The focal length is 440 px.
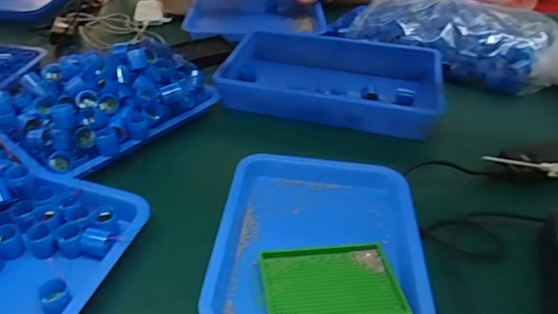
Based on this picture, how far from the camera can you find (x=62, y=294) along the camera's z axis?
430 mm

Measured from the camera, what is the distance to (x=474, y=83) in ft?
2.98

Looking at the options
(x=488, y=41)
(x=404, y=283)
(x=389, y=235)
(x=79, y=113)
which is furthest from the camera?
(x=488, y=41)

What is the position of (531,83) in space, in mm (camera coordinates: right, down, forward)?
(456, -136, 856)

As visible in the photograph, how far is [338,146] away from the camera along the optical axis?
0.84 meters

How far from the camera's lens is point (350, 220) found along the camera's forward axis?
57.8 cm

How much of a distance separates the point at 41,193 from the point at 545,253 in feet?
1.93

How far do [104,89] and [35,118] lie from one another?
0.11 m

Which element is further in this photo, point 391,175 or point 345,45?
point 345,45

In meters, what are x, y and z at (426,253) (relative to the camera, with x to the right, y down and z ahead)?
(0.159, 0.106, 0.501)

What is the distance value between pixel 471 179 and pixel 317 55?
461mm

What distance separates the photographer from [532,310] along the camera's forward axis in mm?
484

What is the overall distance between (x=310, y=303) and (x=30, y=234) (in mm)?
325

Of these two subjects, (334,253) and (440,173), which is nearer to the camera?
(334,253)

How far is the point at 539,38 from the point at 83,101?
2.615 ft

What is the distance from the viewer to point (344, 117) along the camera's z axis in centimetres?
74.4

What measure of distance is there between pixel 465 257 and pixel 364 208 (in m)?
0.13

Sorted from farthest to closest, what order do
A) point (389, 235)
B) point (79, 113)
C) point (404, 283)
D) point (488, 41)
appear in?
point (488, 41)
point (79, 113)
point (389, 235)
point (404, 283)

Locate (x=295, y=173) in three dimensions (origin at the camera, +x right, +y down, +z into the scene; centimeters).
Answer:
(2.2, 2.3, 62.9)

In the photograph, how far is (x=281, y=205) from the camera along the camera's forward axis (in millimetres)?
588

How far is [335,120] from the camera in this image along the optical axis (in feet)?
2.48

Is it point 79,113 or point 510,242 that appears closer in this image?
point 510,242

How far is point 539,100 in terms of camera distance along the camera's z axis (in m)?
0.89
